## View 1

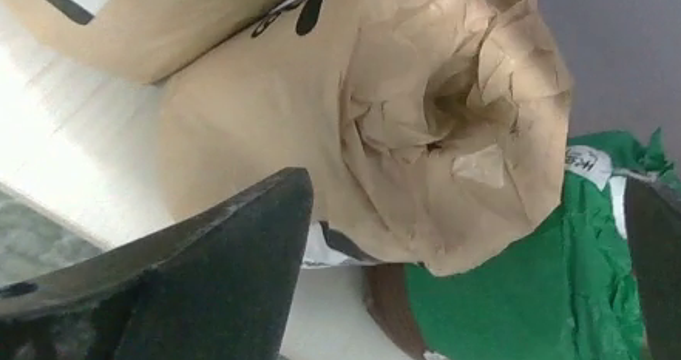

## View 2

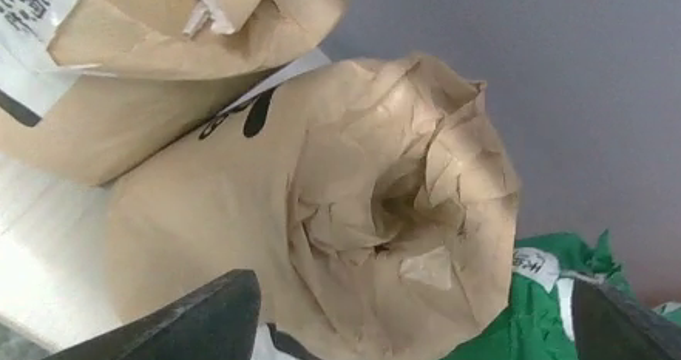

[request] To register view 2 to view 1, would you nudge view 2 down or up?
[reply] up
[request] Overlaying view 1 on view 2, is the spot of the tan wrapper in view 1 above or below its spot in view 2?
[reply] above
